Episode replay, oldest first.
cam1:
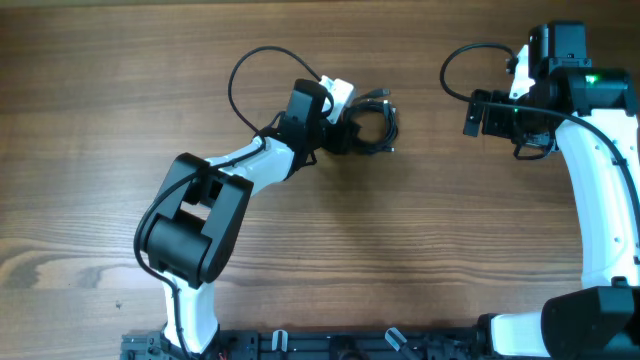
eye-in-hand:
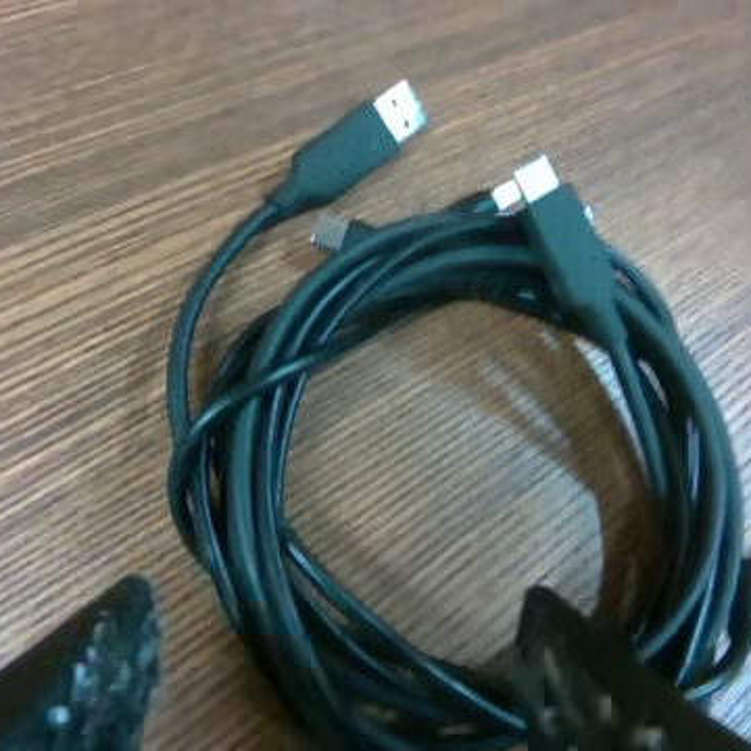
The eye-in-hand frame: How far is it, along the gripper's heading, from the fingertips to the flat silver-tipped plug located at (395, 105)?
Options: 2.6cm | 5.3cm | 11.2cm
11.2cm
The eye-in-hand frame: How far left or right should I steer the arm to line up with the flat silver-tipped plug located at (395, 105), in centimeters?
1.3cm right
